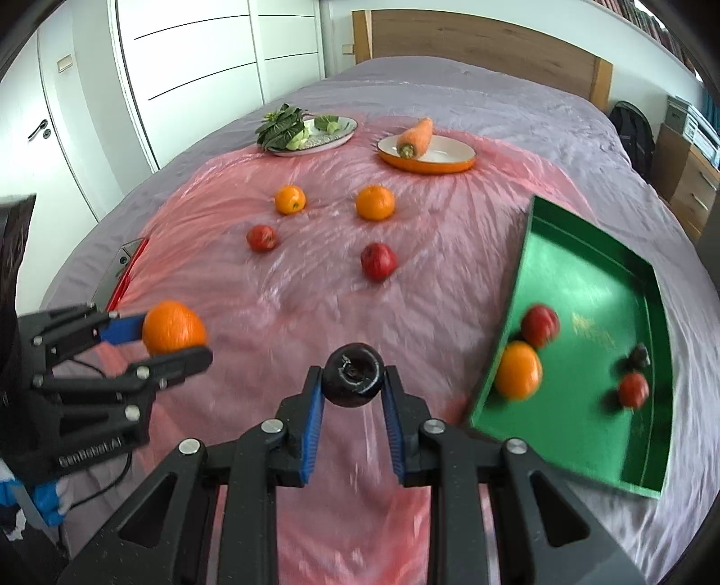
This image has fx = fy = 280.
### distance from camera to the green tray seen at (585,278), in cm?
23.0cm

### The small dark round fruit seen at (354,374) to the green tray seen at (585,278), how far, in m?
0.297m

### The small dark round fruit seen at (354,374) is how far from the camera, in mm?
106mm

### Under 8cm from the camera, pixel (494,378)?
no

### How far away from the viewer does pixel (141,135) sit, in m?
0.654m

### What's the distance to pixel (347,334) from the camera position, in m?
0.211m

